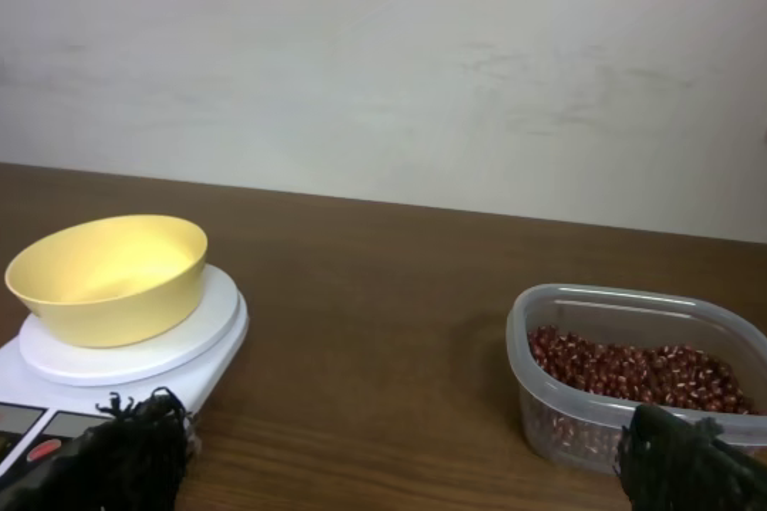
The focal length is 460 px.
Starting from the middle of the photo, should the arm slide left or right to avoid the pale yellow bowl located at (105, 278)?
right
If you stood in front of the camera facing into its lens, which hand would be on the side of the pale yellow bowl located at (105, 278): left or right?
right
